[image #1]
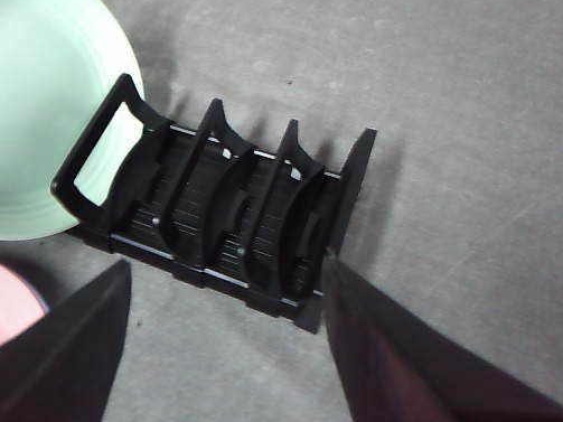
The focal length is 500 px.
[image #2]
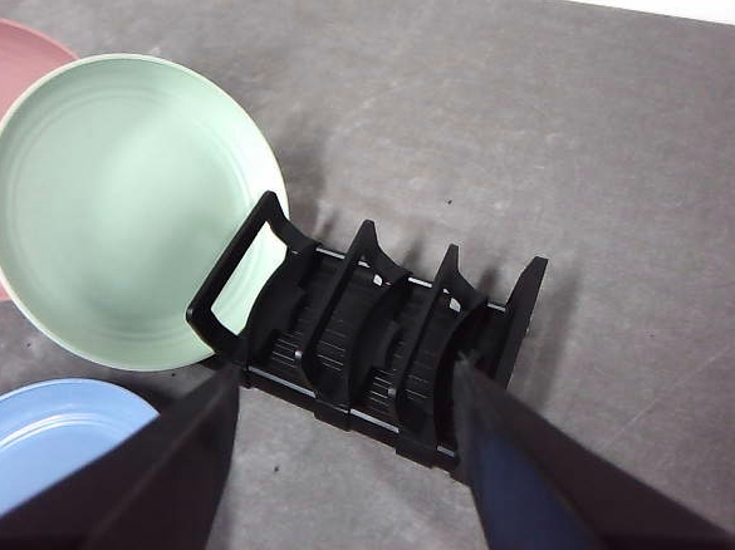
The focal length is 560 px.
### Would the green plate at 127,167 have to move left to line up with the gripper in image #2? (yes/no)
no

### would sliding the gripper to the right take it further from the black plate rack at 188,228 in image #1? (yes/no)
yes

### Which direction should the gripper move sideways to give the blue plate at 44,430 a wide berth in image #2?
right

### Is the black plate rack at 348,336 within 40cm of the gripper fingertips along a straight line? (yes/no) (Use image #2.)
yes

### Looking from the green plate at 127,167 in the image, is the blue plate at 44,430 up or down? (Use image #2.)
down

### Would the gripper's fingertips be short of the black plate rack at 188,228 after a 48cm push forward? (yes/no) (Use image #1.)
no

